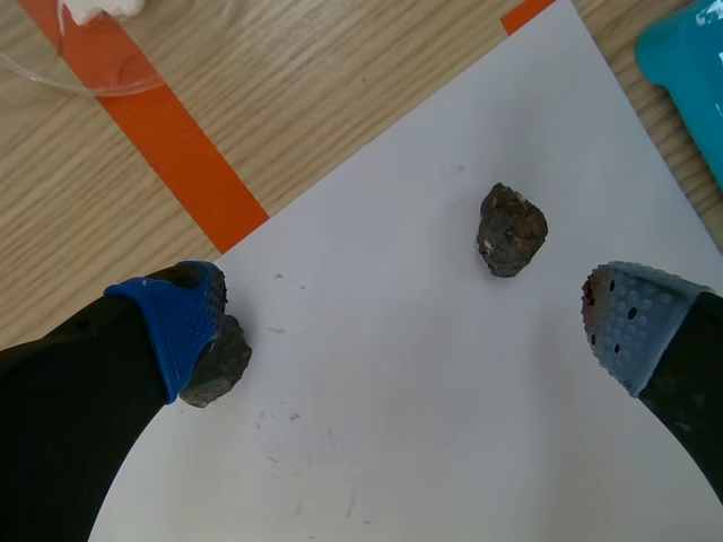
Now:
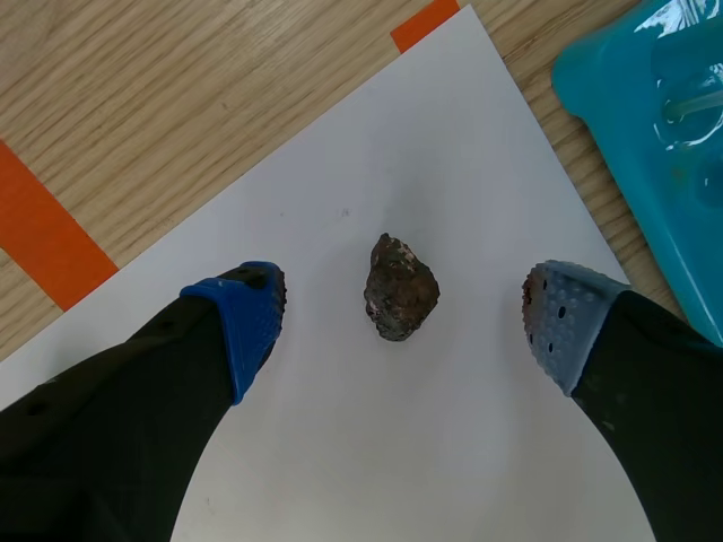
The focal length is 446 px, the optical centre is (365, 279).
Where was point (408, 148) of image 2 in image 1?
[513, 114]
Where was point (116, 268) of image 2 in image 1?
[267, 216]
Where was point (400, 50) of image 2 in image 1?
[508, 32]
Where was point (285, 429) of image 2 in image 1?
[401, 364]
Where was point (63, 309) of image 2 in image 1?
[221, 253]
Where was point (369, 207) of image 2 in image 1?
[480, 164]
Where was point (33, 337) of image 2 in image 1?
hidden
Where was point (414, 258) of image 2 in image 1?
[526, 201]
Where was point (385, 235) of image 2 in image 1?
[499, 184]
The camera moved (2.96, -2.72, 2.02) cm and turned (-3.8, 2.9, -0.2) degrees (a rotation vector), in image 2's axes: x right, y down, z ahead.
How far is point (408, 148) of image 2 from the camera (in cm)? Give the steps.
Match in image 1: (513, 114)
Lens distortion: small
Without the rotation = (513, 114) rotated by (3.8, -2.9, 0.2) degrees = (493, 83)
Parallax in x = 493 - 408 = 85 px
Pixels from centre = 493 - 365 = 128 px
Depth = (focal length * move right - pixels from centre * move ahead) / parallax = (446 * 2.96 - 128 * 2.02) / 85 = (1320.16 - 258.56) / 85 = 1061.6 / 85 = 12.5 cm
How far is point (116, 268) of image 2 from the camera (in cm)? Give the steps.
Match in image 1: (267, 216)
Lens distortion: small
Without the rotation = (267, 216) rotated by (3.8, -2.9, 0.2) degrees = (242, 184)
Parallax in x = 242 - 116 = 126 px
Pixels from centre = 242 - 365 = -123 px
Depth = (focal length * move right - pixels from centre * move ahead) / parallax = (446 * 2.96 - (-123) * 2.02) / 126 = (1320.16 - (-248.46)) / 126 = 1568.62 / 126 = 12.4 cm
